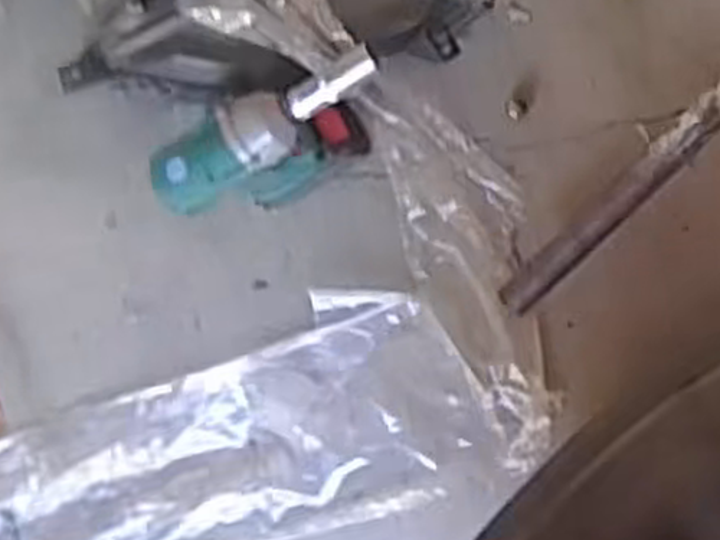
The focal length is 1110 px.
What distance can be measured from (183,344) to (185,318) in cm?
2.8

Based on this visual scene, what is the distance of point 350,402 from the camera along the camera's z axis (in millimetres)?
1163

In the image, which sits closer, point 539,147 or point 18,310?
point 539,147

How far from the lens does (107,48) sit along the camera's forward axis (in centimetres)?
116.2

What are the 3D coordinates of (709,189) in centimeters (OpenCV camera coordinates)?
(34.7, -7.9, 107.5)

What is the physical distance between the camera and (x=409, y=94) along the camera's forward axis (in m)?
1.10

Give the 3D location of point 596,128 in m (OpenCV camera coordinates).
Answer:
(0.232, -0.137, 1.065)

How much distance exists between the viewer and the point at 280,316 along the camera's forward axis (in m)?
1.19

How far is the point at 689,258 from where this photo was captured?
1108 mm

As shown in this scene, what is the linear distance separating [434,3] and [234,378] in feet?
1.43

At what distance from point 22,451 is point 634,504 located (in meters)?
0.69

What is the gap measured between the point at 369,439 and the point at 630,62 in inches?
18.21

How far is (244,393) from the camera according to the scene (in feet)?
3.90

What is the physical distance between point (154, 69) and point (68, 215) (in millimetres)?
190

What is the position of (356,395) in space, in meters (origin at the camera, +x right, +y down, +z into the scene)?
(-0.001, 0.125, 1.160)

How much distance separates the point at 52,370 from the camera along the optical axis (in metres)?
1.27

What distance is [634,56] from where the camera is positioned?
1.05m

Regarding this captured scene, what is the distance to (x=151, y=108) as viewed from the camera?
118.2 centimetres

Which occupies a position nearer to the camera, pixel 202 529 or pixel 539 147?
pixel 539 147

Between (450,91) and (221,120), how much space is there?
11.15 inches
